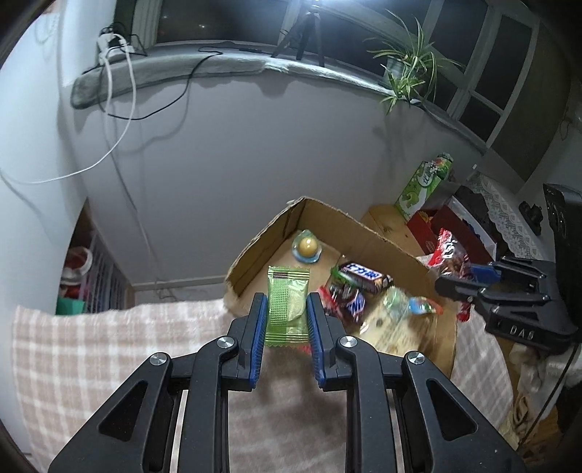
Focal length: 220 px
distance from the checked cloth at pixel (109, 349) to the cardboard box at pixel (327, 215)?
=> 0.312 metres.
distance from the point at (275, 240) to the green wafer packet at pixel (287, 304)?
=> 0.159 metres.
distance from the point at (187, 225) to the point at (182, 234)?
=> 0.045 metres.
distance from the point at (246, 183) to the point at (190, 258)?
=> 0.379 metres.
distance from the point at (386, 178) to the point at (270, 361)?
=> 0.740 metres.
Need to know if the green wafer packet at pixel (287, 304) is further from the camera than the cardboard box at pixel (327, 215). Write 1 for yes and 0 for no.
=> 0
